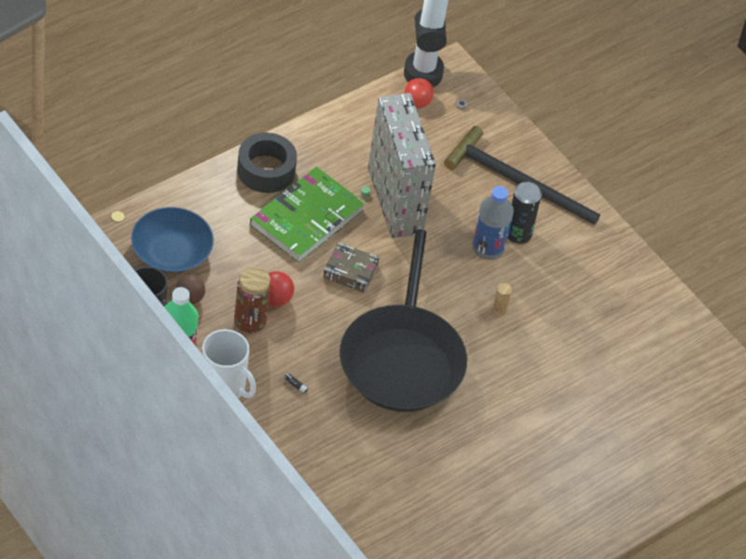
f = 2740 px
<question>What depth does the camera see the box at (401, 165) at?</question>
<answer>5.16 metres</answer>
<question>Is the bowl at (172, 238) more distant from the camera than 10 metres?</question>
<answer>no</answer>
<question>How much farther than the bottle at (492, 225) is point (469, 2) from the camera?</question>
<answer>1.67 metres</answer>
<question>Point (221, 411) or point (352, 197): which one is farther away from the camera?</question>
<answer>point (352, 197)</answer>
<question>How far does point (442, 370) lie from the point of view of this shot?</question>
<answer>5.13 metres</answer>
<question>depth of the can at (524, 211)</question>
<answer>5.26 metres</answer>
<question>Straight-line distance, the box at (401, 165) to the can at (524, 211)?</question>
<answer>0.27 metres</answer>
